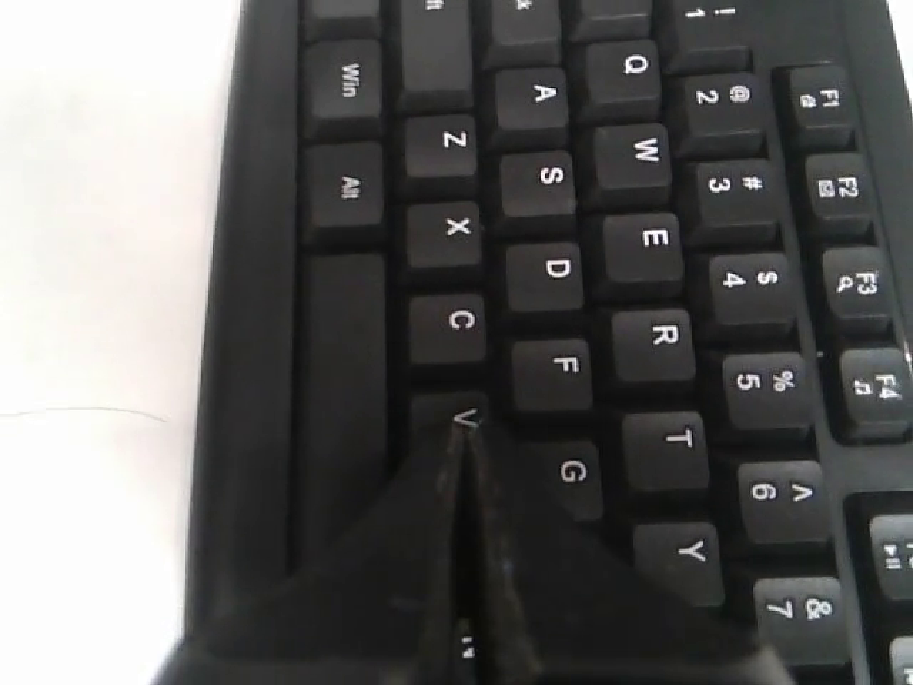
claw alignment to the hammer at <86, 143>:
no hammer in this image
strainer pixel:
not found
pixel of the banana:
no banana in this image
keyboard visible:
true
